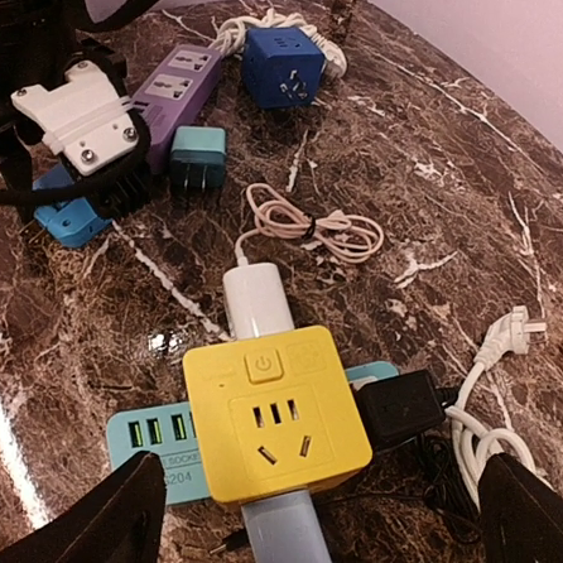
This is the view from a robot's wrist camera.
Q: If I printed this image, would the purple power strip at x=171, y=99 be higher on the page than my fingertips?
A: Yes.
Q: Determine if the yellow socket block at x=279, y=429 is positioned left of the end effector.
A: Yes.
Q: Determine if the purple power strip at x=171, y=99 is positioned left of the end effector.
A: Yes.
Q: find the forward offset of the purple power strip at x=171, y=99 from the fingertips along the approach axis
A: 290 mm in the pointing direction.
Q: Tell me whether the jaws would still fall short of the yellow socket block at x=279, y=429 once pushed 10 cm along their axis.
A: No.
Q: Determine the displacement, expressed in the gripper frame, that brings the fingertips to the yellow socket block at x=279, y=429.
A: Move 15 mm left, 27 mm down and 42 mm forward.
